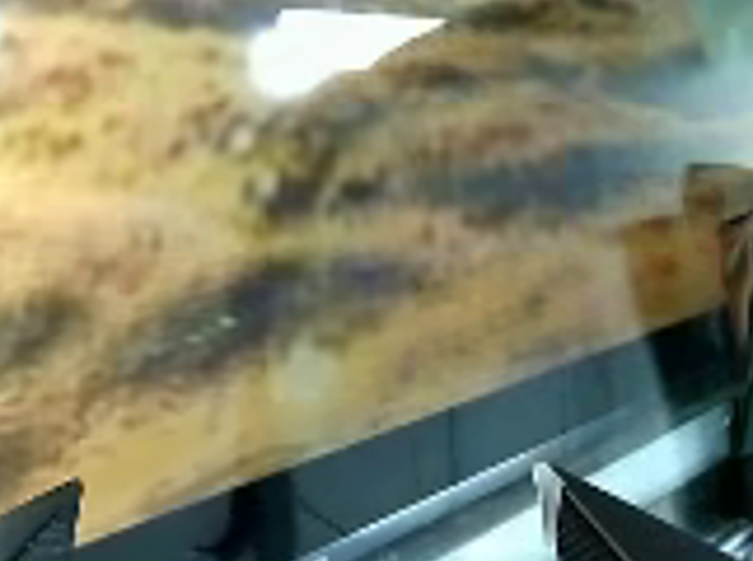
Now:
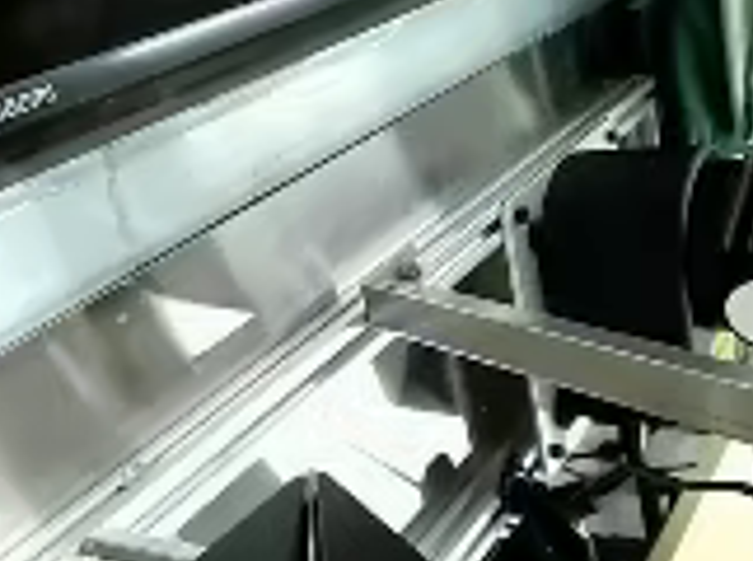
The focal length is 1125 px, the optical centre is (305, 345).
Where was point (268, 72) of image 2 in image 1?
[457, 544]
